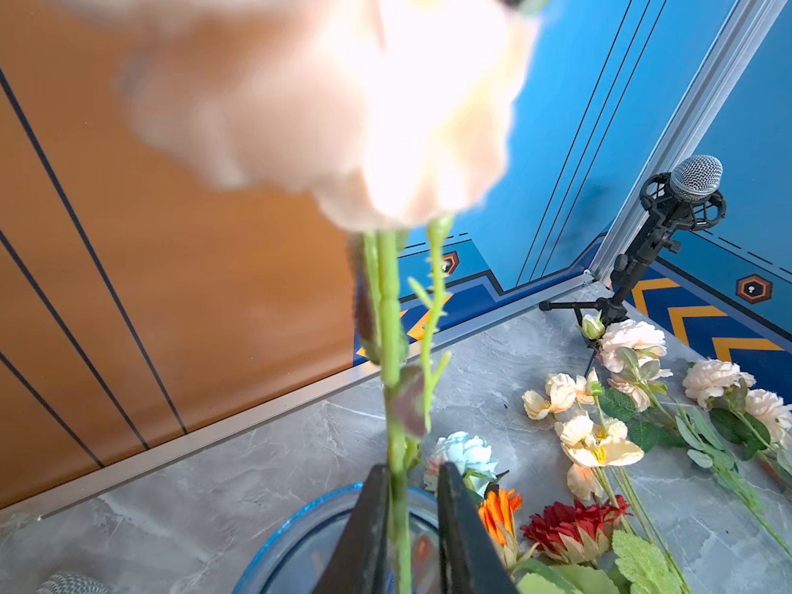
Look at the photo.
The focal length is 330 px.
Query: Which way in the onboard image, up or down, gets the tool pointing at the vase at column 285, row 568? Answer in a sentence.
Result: Move the hand down.
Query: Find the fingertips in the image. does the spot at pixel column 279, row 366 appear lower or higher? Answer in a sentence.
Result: In the image, the spot at pixel column 279, row 366 appears higher than the fingertips.
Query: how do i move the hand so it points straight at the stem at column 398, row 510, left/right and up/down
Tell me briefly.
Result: 0.5cm left and 0.7cm down.
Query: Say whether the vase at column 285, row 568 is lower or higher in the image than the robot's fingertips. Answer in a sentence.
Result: The vase at column 285, row 568 is lower in the image.
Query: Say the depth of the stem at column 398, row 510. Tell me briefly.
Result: Depth: 9.4cm.
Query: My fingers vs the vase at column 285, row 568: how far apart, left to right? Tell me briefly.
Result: About 4.6cm left, I think.
